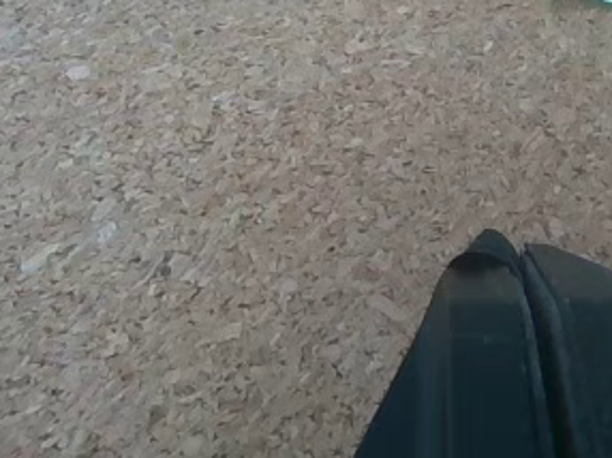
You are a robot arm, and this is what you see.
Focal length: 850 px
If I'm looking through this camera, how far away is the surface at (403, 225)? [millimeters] 112 mm from the camera.
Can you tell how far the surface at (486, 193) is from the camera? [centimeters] Its depth is about 11.4 cm.
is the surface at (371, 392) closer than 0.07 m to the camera no
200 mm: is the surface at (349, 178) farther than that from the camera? no
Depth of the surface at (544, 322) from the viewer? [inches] Roughly 3.0 in from the viewpoint.
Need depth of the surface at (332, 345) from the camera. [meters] That's 0.102 m.
